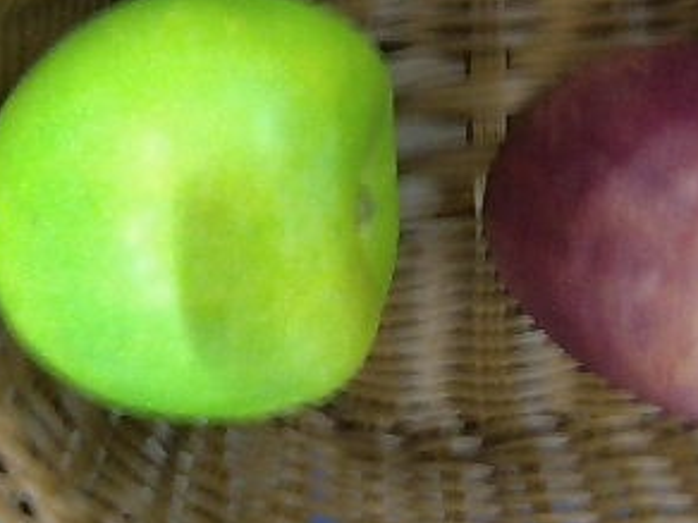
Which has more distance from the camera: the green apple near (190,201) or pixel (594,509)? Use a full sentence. In terms of distance to the camera, between pixel (594,509) and the green apple near (190,201) the larger belongs to pixel (594,509).
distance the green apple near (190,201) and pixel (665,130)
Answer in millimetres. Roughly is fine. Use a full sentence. Between the green apple near (190,201) and pixel (665,130), the distance is 92 mm.
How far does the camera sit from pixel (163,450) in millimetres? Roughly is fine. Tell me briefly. The camera sees pixel (163,450) at a depth of 251 mm.
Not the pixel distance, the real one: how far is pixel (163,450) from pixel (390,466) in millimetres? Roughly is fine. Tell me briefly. distance from pixel (163,450) to pixel (390,466) is roughly 59 mm
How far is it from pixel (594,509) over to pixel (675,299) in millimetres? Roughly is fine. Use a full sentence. A straight line from pixel (594,509) to pixel (675,299) would be 86 mm long.
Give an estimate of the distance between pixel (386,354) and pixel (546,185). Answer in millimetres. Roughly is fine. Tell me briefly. The distance from pixel (386,354) to pixel (546,185) is 67 mm.
